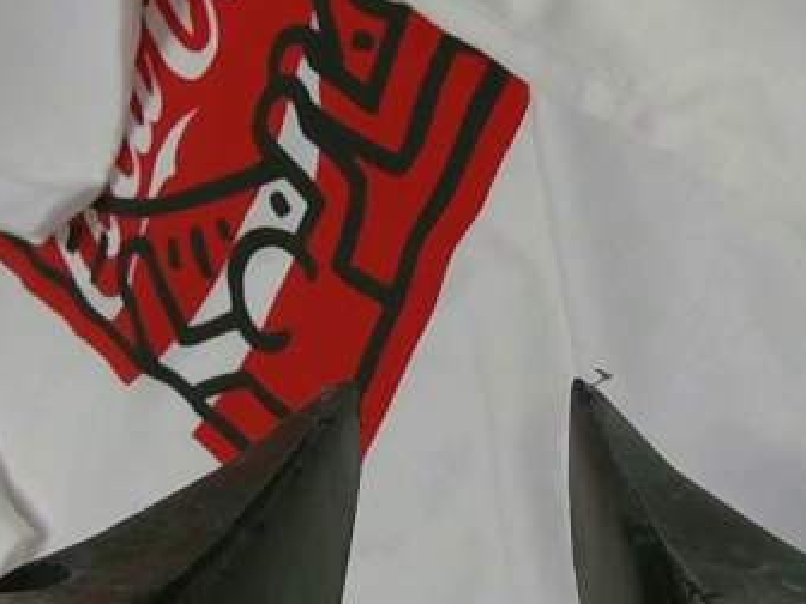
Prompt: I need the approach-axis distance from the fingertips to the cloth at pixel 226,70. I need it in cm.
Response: approximately 18.6 cm

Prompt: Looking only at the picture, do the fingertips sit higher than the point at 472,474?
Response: yes

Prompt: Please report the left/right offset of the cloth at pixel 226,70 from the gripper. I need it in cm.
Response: left: 8.9 cm

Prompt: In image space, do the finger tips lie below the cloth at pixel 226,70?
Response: yes

